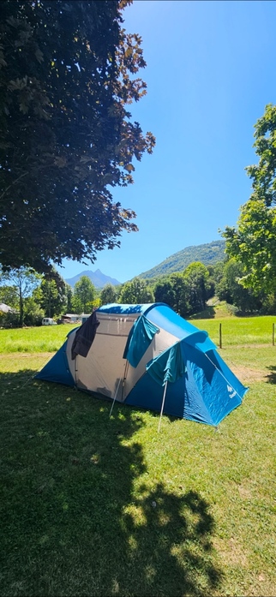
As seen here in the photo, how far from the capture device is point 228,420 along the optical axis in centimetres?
543

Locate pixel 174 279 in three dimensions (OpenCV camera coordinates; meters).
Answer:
(10.37, -5.37, 69.06)

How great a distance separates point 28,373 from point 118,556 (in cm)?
782

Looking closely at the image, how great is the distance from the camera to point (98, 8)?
4.34m

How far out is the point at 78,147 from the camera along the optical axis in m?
5.40

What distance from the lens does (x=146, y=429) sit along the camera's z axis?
5039 mm

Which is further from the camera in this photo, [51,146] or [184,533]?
[51,146]

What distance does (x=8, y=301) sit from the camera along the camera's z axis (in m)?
43.1

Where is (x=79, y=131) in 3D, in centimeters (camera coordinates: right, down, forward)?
(-126, -359, 521)

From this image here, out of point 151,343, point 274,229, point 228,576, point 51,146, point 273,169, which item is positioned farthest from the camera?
point 273,169

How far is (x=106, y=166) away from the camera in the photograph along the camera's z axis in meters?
5.91

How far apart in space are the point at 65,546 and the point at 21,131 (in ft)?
21.5

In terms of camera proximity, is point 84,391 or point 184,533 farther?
point 84,391

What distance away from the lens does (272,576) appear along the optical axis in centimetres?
236

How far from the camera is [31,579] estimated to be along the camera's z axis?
2279 millimetres

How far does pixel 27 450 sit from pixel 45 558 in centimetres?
211

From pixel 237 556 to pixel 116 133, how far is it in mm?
7344

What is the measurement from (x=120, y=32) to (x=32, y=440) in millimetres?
8773

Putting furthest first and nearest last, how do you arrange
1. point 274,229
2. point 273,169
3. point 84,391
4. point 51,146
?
point 273,169 → point 274,229 → point 84,391 → point 51,146

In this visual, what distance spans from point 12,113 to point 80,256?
416 cm

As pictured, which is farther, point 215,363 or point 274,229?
point 274,229

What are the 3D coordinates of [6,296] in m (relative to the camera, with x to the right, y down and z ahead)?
(-22.98, -0.30, 42.38)

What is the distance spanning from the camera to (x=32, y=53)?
407 cm
